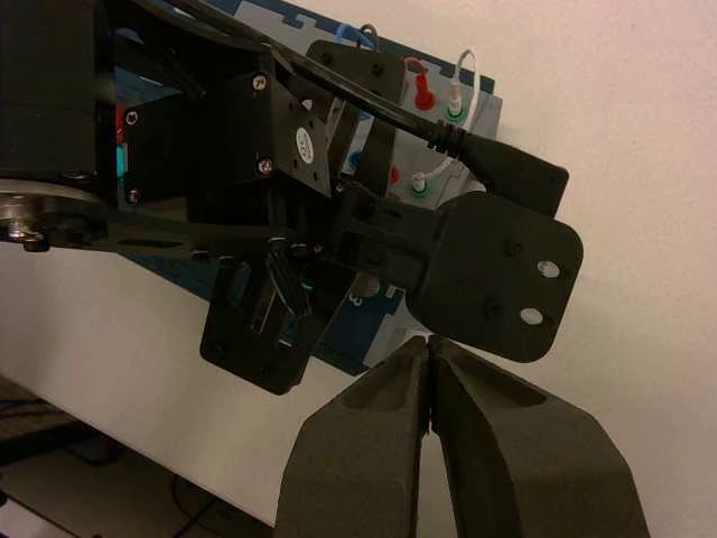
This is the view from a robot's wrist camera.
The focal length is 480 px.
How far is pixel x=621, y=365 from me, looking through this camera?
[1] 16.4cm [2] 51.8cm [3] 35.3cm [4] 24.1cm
[3]
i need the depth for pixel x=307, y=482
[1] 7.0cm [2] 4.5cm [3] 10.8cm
[1]
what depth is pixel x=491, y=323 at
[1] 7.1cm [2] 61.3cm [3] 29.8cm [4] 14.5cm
[4]
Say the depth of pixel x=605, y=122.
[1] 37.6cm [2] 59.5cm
[1]
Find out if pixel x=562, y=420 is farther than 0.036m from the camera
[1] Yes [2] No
[1]
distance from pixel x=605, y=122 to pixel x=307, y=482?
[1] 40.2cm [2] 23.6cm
[1]
